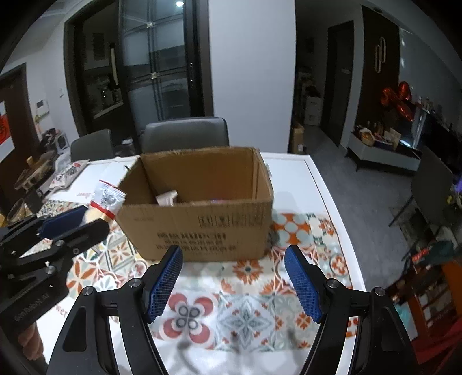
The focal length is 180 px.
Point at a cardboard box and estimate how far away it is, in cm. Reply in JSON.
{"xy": [220, 218], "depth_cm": 22.3}
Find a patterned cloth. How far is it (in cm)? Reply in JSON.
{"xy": [238, 306], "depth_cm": 24.9}
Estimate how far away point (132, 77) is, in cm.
110.5
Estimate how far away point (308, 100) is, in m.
2.784
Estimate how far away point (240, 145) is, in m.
1.426
